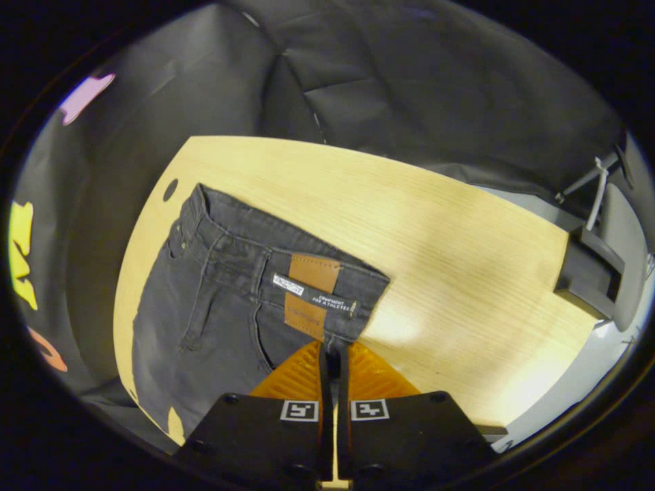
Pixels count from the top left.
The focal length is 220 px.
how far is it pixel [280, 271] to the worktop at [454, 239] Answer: Estimated: 12.7 cm.
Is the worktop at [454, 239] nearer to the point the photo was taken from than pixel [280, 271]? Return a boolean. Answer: true
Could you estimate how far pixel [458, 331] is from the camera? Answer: 10.7 cm from the camera.
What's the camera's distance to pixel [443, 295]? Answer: Depth: 11.8 cm.
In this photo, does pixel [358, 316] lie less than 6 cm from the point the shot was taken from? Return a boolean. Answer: false
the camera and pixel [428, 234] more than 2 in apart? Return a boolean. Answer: true
